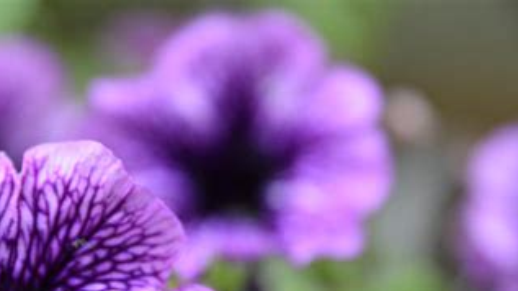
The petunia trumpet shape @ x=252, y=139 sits thirty-five centimetres from the camera.
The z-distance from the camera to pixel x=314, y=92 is thirty-five centimetres.
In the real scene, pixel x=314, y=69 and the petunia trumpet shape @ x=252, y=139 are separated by two centimetres, point to point.
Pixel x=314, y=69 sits thirty-five centimetres from the camera.
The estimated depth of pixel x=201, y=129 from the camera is thirty-five centimetres.
